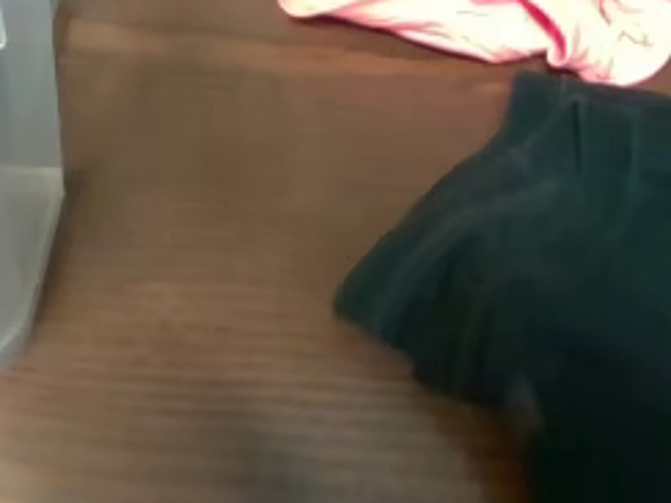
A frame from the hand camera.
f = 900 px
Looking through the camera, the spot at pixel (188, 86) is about 30.4 centimeters away.
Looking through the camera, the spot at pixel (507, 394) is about 22.2 centimeters away.
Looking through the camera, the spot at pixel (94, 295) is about 25.4 centimeters away.
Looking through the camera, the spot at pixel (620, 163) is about 25.8 centimeters away.
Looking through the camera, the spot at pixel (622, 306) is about 22.8 centimeters away.
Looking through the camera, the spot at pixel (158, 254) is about 26.3 centimeters away.
